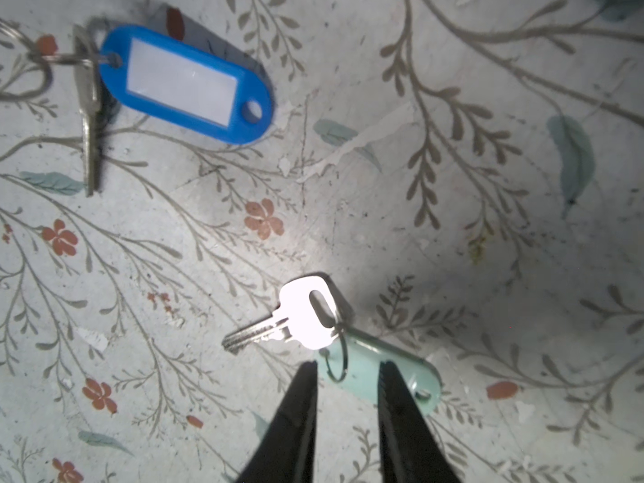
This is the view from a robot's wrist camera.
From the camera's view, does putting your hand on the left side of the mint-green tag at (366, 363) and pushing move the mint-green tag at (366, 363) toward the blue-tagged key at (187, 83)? no
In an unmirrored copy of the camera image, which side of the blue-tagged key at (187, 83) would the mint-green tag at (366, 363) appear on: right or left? right
